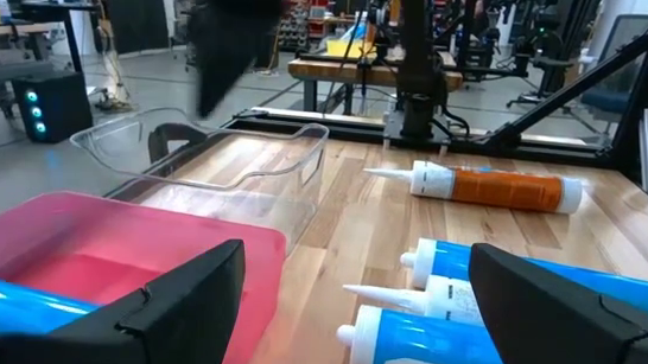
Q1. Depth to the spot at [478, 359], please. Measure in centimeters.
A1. Its depth is about 24.9 centimeters.

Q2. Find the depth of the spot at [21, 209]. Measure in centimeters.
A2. Roughly 36.4 centimeters.

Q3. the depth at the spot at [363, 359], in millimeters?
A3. Close to 266 millimeters.

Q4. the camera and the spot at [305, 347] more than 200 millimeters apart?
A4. Yes

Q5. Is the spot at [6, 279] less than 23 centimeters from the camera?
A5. No

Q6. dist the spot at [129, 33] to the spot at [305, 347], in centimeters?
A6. It's about 509.2 centimeters.

